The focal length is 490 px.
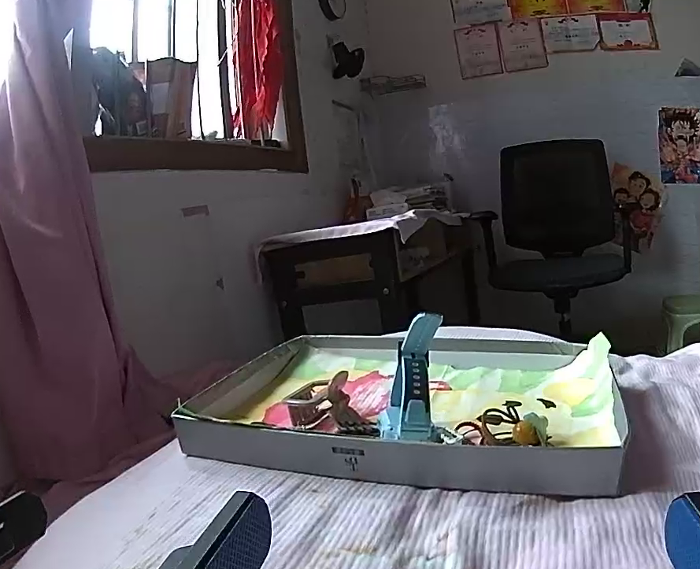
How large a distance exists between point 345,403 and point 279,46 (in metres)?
1.383

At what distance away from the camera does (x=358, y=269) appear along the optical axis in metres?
1.237

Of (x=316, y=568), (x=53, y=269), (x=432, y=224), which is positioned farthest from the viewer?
(x=432, y=224)

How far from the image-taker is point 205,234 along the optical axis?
115.7 centimetres

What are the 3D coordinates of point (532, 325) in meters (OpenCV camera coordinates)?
(0.857, 0.184, 2.163)

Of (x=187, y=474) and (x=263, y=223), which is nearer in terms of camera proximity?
(x=187, y=474)

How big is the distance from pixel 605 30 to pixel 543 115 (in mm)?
550

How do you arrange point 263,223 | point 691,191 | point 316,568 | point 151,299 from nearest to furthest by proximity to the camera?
point 316,568
point 151,299
point 263,223
point 691,191

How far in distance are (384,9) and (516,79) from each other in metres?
0.796

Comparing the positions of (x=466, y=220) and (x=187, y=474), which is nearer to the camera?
(x=187, y=474)

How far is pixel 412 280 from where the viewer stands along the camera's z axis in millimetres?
1358

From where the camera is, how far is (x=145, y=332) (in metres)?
0.943

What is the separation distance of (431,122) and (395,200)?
652 mm

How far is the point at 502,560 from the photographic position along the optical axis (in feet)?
0.711

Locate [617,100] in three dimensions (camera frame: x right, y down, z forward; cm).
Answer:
(115.6, -90.0, 186.5)

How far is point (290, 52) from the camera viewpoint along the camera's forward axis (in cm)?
153.9

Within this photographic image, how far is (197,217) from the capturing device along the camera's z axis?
113.6 centimetres

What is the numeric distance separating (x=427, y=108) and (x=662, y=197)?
3.886 ft

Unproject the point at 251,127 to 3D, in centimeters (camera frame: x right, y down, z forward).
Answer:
(-32.6, -49.5, 146.3)

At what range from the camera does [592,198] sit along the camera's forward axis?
1.744 meters

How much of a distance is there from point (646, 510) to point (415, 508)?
0.146m

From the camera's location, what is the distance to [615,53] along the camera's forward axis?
182.8 centimetres

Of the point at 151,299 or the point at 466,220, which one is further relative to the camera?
the point at 466,220
